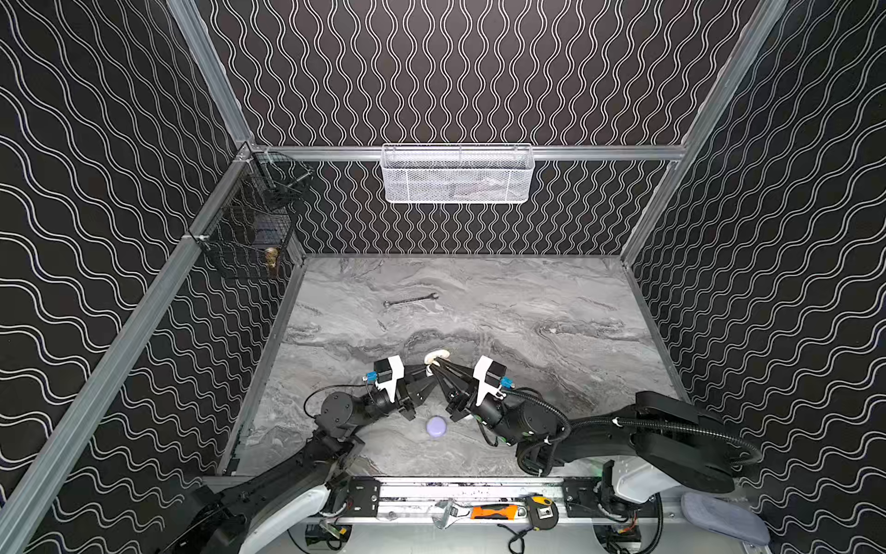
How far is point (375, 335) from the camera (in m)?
1.03
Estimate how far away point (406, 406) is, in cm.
62.6
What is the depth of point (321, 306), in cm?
109.8
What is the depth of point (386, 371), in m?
0.58
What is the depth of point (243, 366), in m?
0.94
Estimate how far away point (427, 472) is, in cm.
80.1
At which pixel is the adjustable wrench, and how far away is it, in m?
(441, 512), 0.737 m
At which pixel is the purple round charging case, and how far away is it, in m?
(436, 427), 0.845 m
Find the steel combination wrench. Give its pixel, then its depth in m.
(431, 294), 1.118 m
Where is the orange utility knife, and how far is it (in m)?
(511, 512), 0.734 m
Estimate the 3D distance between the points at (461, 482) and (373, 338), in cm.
45.7
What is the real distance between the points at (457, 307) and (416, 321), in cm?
13.7
